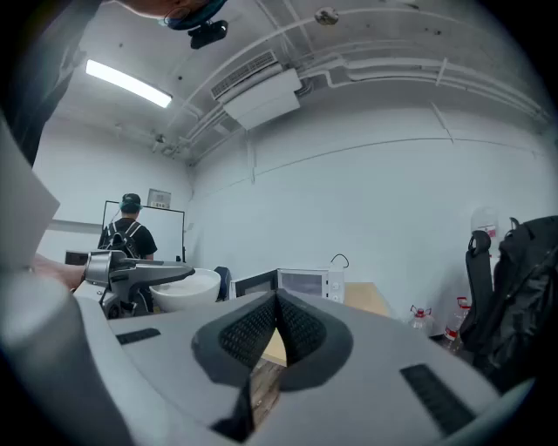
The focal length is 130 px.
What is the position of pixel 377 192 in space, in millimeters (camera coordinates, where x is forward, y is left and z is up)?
(1020, -897, 275)

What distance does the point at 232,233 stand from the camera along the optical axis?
1.778 meters

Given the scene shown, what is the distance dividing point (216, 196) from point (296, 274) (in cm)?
184.1

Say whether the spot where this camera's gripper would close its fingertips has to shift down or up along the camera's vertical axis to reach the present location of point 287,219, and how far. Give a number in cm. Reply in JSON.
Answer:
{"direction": "up", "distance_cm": 9.5}

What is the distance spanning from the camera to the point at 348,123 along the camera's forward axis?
3.853 ft

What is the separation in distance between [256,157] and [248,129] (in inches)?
17.32

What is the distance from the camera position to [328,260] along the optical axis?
1.177 m

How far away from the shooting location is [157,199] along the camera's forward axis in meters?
1.875

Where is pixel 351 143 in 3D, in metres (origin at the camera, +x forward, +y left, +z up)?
(1.151, -0.767, 0.838)

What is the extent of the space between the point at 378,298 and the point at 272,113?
7.051ft

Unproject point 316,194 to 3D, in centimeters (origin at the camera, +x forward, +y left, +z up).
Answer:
(129.3, -38.0, 28.9)

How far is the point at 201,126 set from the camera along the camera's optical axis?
1.622 metres

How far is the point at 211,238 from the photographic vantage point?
2000 mm

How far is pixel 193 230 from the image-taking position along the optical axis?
2297 millimetres

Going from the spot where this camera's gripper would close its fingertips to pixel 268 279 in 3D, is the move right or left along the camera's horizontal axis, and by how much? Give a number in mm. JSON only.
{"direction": "left", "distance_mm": 55}

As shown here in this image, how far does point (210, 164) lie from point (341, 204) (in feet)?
7.919

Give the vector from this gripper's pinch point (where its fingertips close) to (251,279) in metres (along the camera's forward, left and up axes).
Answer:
(0.527, 0.131, -0.235)

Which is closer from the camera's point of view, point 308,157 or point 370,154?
point 370,154

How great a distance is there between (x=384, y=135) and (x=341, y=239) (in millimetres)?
1190

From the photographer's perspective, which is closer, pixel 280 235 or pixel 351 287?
pixel 351 287

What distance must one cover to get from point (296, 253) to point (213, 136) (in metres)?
2.434

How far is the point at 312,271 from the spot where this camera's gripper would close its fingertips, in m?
0.687

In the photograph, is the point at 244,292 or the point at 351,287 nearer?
the point at 244,292

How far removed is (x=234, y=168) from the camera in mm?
1900

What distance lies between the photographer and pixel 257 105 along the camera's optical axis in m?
1.263

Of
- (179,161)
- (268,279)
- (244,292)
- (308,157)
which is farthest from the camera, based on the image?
(179,161)

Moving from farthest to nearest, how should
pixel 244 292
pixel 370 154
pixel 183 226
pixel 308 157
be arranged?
pixel 183 226 → pixel 308 157 → pixel 370 154 → pixel 244 292
